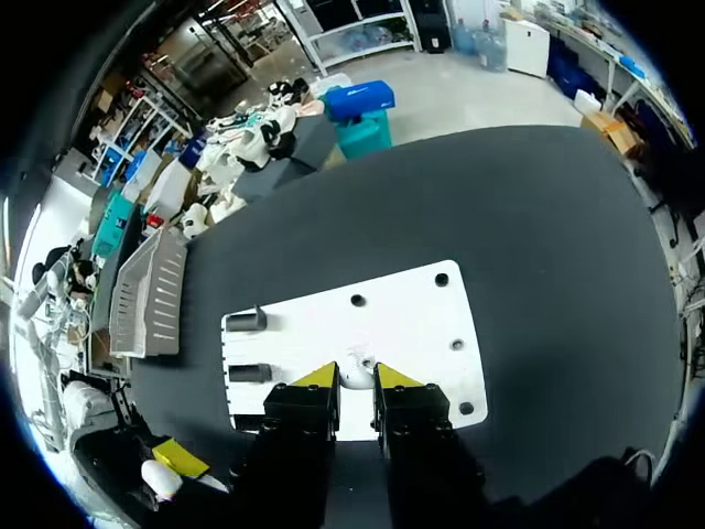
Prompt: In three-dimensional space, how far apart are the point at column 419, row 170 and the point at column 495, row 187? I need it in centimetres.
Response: 9.5 cm

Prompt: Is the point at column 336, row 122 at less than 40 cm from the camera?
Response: No

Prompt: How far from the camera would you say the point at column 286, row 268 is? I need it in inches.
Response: 10.9 in

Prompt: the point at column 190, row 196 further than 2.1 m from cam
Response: No

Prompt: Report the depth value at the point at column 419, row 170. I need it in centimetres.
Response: 25.7 cm

